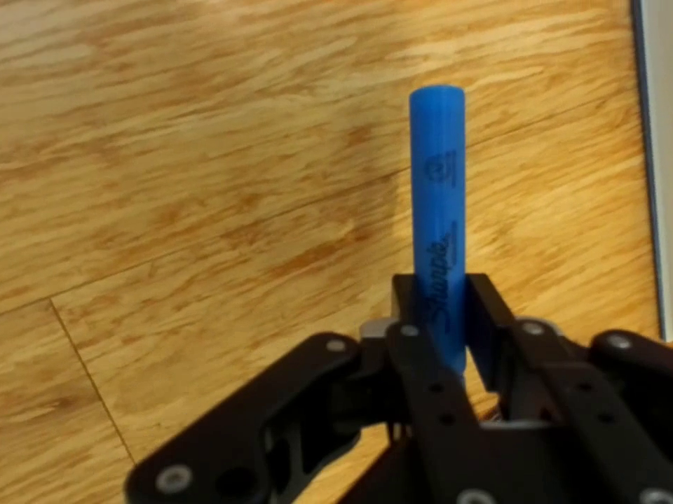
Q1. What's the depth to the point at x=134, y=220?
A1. 183 millimeters

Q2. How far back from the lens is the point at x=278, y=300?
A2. 204 millimeters

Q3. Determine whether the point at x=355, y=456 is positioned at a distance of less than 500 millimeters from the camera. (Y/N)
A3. Y

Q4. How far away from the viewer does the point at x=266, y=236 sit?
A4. 198 millimeters

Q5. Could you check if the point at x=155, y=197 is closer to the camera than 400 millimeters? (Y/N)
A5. Y

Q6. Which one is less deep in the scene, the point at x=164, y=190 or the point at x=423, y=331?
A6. the point at x=423, y=331

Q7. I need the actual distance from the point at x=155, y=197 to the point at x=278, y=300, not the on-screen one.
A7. 60 millimeters

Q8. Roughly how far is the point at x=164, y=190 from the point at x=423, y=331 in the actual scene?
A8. 108 millimeters

